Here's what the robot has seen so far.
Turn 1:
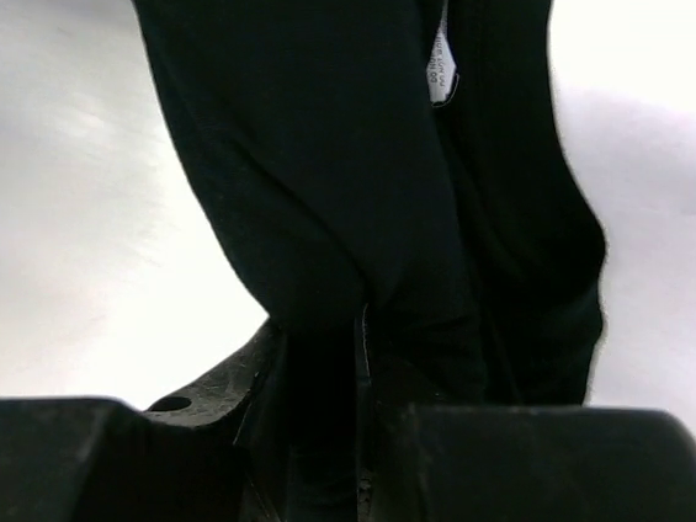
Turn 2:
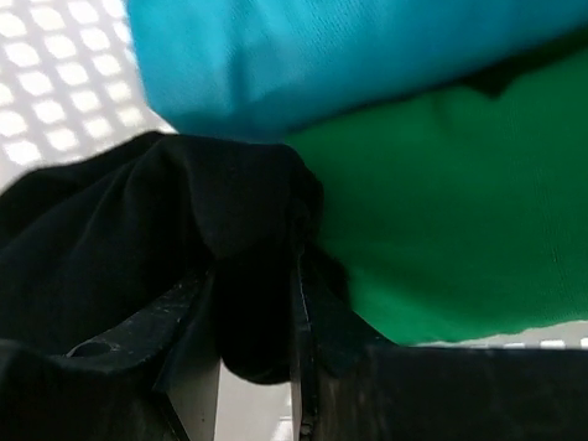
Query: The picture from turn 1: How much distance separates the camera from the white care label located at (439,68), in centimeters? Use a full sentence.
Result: The depth of the white care label located at (439,68) is 13.4 cm.
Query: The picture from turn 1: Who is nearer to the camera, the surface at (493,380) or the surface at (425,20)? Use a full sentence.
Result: Between the surface at (493,380) and the surface at (425,20), the one that comes first in depth is the surface at (425,20).
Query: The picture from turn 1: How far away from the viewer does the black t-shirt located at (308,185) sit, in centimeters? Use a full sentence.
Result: From the look of it, the black t-shirt located at (308,185) is 11.6 cm from the camera.
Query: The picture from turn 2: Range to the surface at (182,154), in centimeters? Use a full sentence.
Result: From where the picture was taken, the surface at (182,154) is about 12.8 cm away.
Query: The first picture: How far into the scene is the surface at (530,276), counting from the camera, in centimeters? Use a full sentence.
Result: Measured from the camera, the surface at (530,276) is 15.0 cm away.
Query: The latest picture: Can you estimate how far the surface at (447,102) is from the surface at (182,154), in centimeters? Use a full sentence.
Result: The real-world distance between the surface at (182,154) and the surface at (447,102) is approximately 7.4 cm.
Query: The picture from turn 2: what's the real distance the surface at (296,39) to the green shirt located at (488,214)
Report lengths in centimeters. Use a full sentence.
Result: A straight line from the surface at (296,39) to the green shirt located at (488,214) would be 7.1 cm long.
